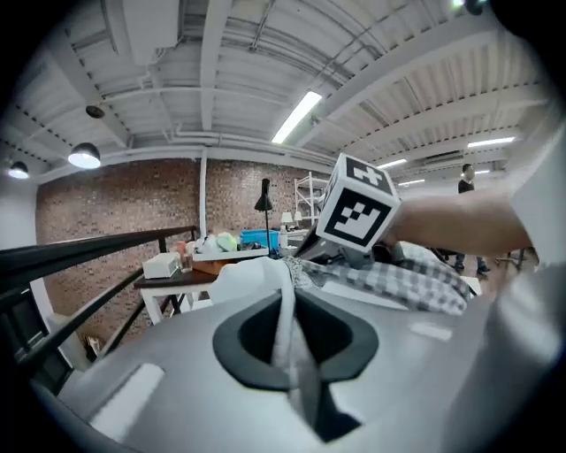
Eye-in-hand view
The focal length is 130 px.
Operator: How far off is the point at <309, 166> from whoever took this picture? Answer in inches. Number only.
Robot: 138.7
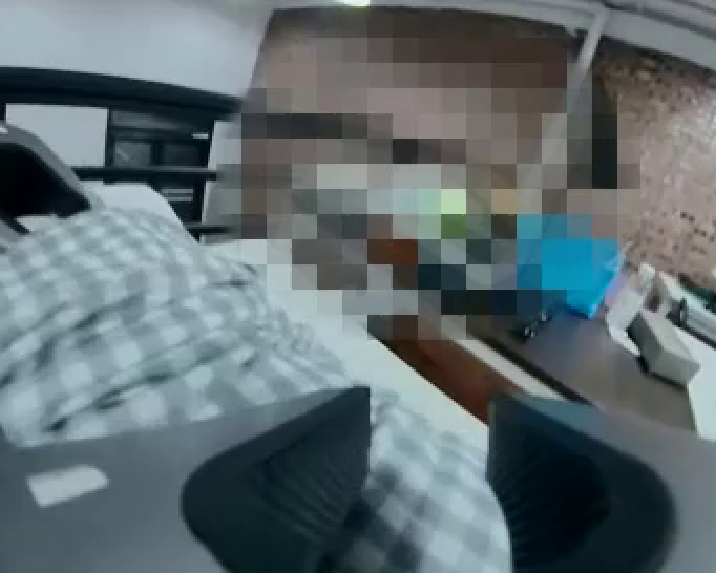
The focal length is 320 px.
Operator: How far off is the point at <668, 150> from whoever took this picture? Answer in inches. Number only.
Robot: 57.9
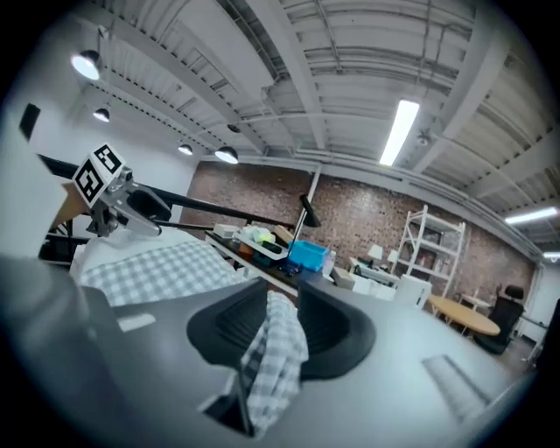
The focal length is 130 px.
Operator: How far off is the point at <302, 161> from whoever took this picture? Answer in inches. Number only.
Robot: 121.4
